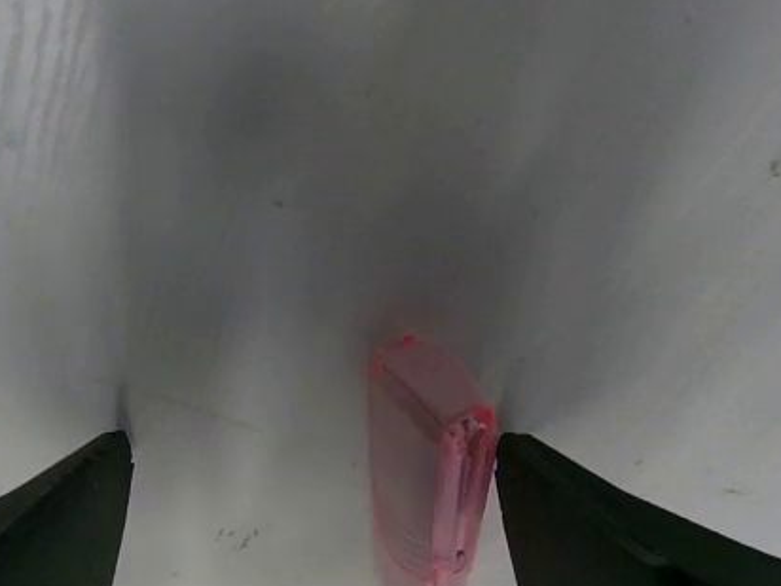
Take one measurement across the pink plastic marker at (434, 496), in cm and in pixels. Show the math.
Physical size ≈ 2.4 cm
Endpoints: (372, 496), (486, 496)
Size in pixels = 486 - 372 = 114 px
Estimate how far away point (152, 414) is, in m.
0.147
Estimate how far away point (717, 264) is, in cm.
12.6
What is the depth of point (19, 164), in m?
0.115
